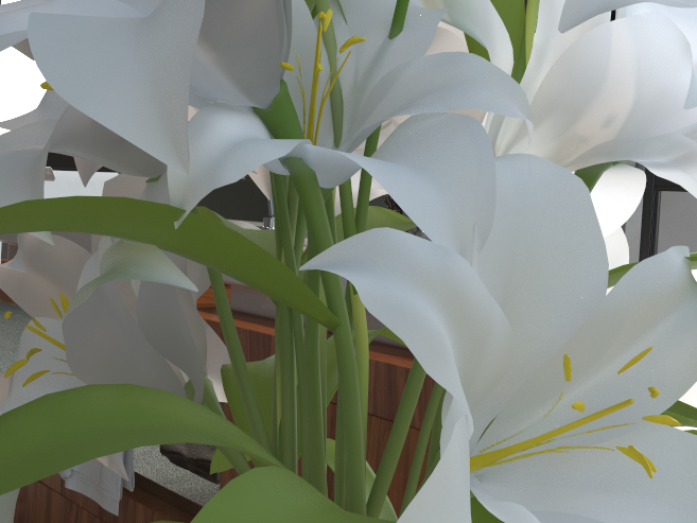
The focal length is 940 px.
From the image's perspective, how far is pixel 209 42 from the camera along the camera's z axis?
0.31 metres

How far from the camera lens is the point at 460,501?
0.91 ft

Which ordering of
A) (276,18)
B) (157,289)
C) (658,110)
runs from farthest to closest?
(157,289) > (658,110) > (276,18)

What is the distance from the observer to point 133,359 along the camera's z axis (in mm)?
410

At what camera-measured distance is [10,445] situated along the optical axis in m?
0.32

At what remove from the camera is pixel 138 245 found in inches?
14.0

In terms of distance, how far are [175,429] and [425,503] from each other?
12cm

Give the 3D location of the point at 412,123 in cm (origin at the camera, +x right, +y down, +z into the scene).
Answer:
(2, -5, 37)

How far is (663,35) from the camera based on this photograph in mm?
364

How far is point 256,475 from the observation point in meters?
0.31

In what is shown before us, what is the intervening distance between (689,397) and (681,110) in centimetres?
20

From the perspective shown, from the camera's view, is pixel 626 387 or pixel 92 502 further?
pixel 92 502

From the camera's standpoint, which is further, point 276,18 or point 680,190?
point 680,190

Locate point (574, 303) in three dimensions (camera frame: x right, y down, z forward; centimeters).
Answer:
(9, 2, 37)

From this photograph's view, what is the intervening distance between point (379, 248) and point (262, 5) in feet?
0.30

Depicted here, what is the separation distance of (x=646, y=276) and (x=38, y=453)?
9.0 inches

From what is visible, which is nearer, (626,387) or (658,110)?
(626,387)

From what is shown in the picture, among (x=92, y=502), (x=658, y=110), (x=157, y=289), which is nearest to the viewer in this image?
(x=658, y=110)

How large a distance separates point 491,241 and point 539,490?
10 cm

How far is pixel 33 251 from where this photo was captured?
0.50 meters

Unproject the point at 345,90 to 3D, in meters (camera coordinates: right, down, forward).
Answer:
(0.00, -0.07, 0.41)

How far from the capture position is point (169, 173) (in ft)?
1.07

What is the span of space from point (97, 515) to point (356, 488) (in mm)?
1778
